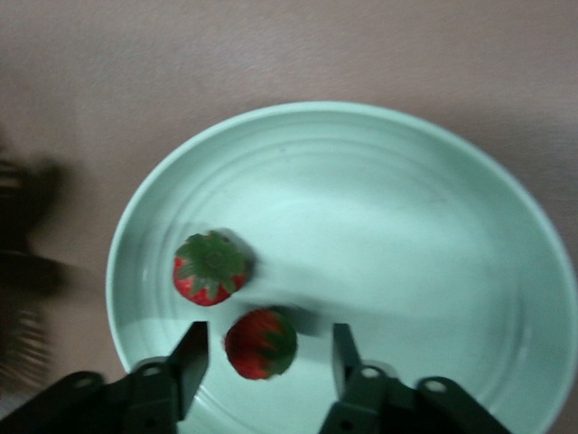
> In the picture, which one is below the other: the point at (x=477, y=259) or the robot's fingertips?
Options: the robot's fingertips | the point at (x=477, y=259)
the robot's fingertips
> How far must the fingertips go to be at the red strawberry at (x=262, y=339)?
12 mm.
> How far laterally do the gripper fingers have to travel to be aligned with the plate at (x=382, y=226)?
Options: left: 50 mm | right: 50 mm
right: 50 mm
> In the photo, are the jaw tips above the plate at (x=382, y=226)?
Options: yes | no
no
